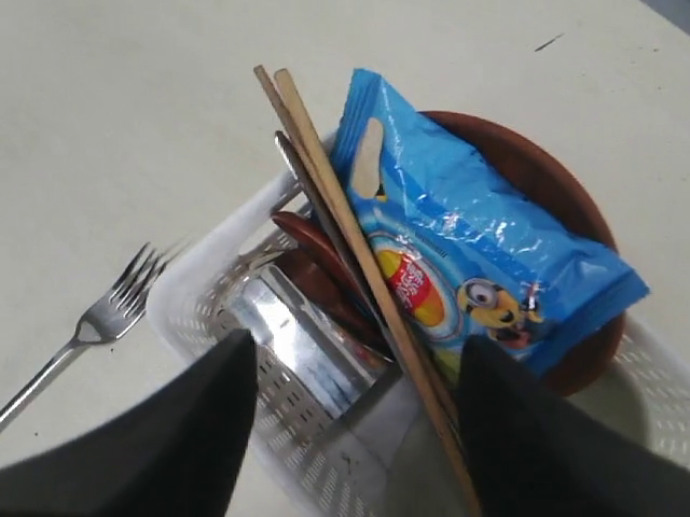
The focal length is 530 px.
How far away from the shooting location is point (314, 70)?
1.119 feet

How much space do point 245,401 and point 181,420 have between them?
0.102ft

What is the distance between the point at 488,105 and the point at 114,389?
0.275 metres

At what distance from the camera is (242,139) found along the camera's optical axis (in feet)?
1.083

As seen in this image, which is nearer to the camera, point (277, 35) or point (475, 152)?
point (475, 152)

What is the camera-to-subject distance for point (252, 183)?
32.3 centimetres

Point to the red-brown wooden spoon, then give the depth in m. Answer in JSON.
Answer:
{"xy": [307, 242], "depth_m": 0.235}

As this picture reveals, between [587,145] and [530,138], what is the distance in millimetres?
33

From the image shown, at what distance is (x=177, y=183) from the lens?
32.4cm

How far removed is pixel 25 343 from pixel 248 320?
0.147 m

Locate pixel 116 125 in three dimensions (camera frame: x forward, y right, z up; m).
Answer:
(0.334, -0.142, 0.070)

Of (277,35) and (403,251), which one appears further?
(277,35)

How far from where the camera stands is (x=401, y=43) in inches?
13.58

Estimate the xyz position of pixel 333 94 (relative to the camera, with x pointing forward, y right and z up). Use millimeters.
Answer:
(336, -6, 91)

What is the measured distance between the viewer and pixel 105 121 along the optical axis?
1.098 ft

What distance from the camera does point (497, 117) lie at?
13.01 inches

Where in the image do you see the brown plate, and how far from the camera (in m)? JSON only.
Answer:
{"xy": [533, 171], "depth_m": 0.195}

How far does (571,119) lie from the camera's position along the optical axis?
329 mm

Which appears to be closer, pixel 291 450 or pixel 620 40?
pixel 291 450
